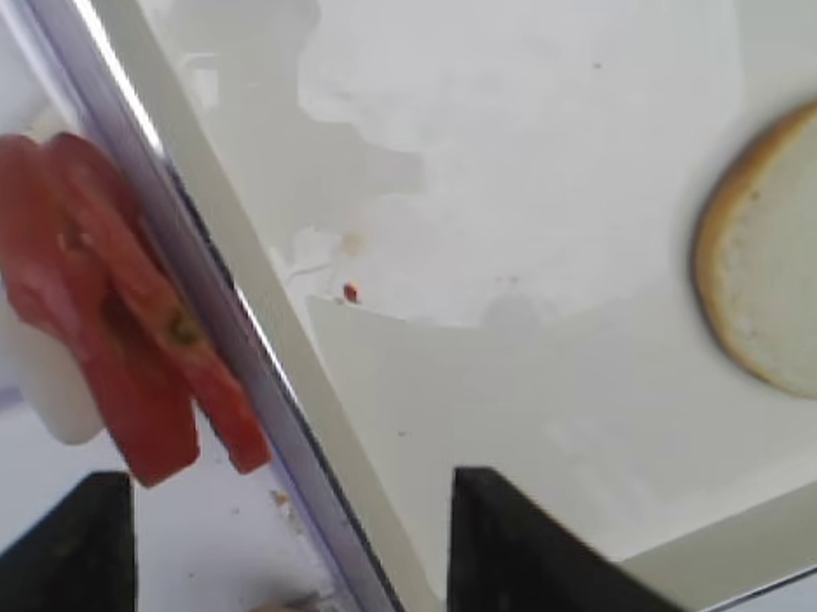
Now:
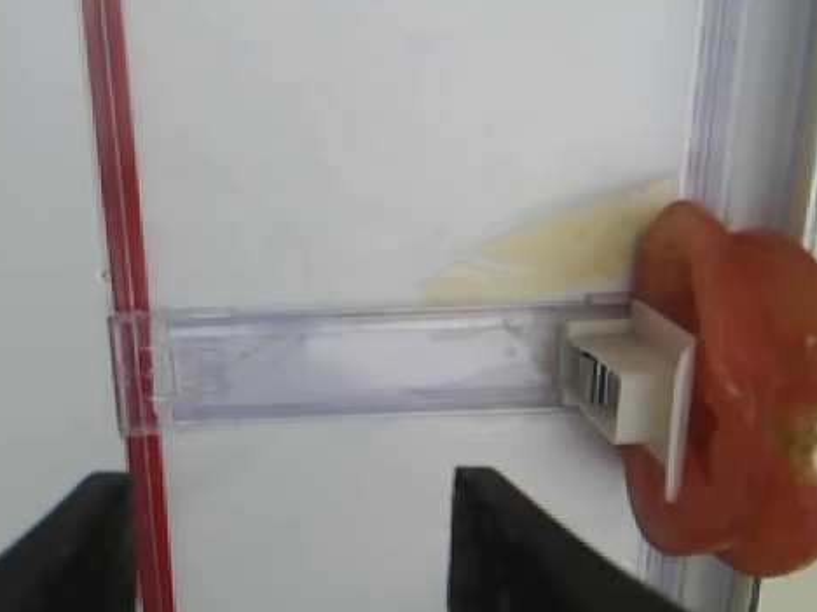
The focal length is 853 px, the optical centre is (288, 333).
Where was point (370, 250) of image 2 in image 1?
out of view
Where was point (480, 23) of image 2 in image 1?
out of view
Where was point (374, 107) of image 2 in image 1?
out of view
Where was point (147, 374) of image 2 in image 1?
out of view
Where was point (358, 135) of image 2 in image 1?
out of view
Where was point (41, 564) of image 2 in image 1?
on the gripper
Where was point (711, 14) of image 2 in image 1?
out of view
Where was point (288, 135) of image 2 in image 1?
out of view
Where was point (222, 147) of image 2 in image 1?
out of view
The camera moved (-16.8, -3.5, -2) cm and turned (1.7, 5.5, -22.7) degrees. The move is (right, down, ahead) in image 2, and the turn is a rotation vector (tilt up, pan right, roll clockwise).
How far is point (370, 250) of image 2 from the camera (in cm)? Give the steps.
Match in image 1: out of view, so can't triangulate
Estimated depth ≈ 25.0 cm
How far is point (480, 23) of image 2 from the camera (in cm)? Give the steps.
Match in image 1: out of view, so can't triangulate
Estimated depth ≈ 23.1 cm
